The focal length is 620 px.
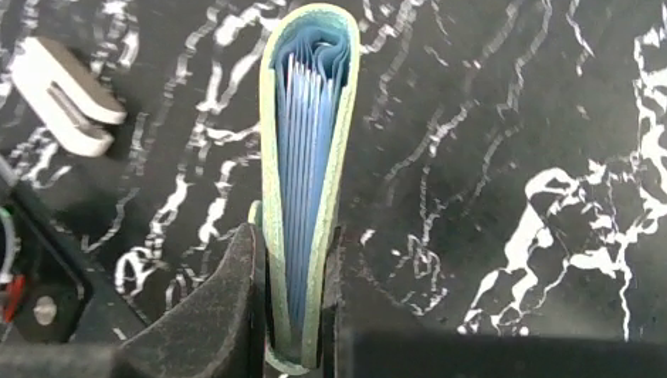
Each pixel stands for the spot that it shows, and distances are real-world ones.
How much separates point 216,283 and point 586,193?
0.697 feet

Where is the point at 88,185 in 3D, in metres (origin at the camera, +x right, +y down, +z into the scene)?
(-0.174, -0.003, 0.437)

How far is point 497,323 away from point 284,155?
0.190 metres

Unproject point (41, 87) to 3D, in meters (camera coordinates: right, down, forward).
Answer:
(-0.204, -0.071, 0.427)

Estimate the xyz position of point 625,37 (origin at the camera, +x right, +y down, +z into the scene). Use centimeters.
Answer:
(12.8, -6.6, 26.6)

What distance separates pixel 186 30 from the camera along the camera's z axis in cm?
40.0

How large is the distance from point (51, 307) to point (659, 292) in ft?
1.265

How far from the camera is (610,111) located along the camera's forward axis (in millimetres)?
267

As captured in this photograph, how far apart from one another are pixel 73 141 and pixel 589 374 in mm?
421

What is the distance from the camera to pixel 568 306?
270 mm

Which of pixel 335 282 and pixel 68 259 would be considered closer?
pixel 335 282

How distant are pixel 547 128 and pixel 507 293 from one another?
0.078 m

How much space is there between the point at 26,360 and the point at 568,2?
292mm

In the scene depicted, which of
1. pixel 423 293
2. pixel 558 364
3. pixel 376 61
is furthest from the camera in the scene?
pixel 376 61

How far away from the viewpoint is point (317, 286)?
10.3 centimetres

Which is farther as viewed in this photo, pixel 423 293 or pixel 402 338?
pixel 423 293

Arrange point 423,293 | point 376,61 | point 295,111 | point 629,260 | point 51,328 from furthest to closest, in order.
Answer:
1. point 51,328
2. point 376,61
3. point 423,293
4. point 629,260
5. point 295,111

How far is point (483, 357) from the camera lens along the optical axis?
0.110 feet

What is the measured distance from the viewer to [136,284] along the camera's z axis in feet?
1.327

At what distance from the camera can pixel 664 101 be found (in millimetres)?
257

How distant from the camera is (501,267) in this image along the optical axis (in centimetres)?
28.6

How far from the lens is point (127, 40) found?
1.406 ft

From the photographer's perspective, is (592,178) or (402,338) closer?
(402,338)
